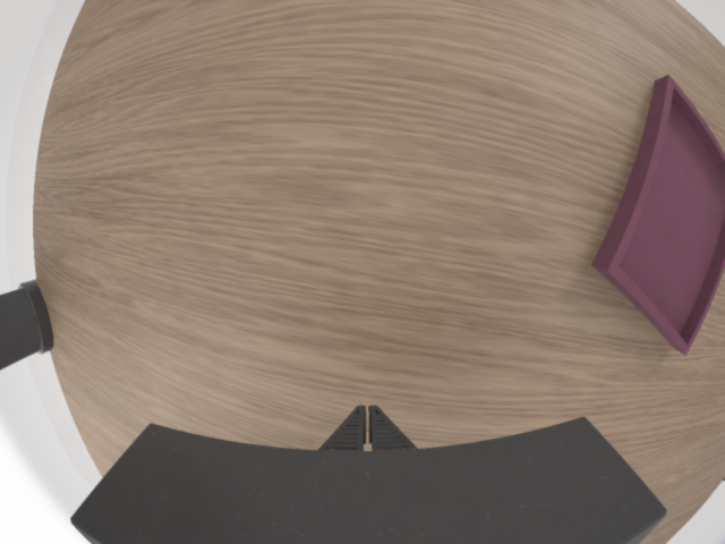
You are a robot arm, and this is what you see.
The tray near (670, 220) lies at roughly 100 millimetres from the camera.
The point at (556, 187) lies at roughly 113 millimetres from the camera.
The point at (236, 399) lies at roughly 159 millimetres from the camera.
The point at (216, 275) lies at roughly 144 millimetres from the camera.
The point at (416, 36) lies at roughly 108 millimetres from the camera.
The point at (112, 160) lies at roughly 142 millimetres from the camera.
